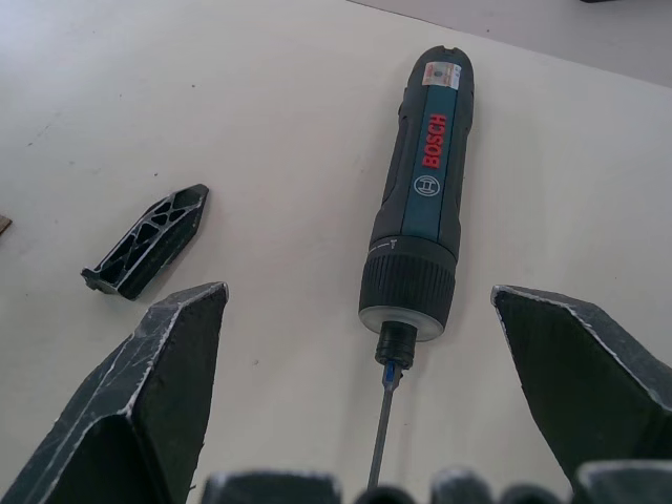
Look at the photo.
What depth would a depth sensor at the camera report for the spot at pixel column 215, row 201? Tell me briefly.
21.5cm.

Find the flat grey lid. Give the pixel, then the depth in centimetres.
I can't spot any flat grey lid.

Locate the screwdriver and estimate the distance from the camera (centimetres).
column 422, row 210, 16.8cm

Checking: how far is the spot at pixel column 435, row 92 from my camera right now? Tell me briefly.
Roughly 20.5cm from the viewpoint.

